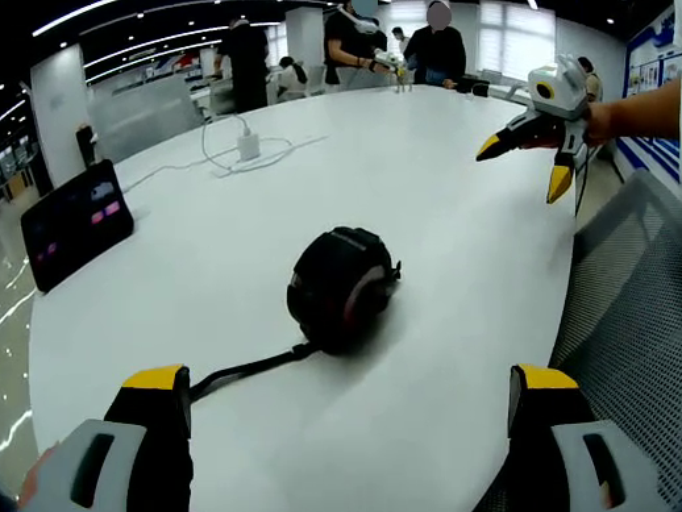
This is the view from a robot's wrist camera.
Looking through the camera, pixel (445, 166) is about 50 centimeters away.
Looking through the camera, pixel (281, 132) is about 72 centimeters away.
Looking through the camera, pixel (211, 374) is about 19 centimeters away.
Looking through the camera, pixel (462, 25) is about 362 centimeters away.
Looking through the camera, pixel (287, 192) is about 44 centimeters away.
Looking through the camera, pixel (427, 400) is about 18 centimeters away.
